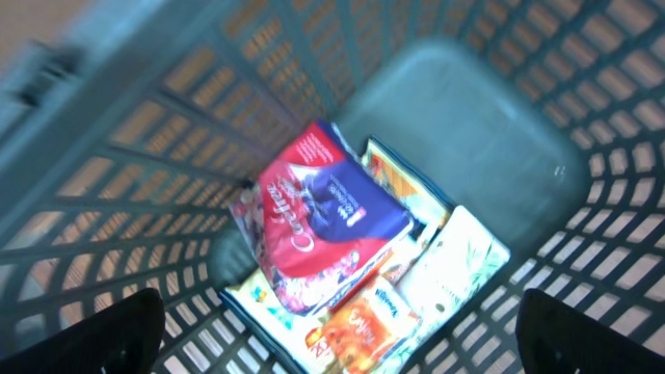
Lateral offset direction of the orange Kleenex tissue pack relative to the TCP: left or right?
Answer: right
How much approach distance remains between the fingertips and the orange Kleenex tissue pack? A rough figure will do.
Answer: 0.14 m
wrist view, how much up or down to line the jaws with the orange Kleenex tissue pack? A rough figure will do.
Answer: 0.16 m down
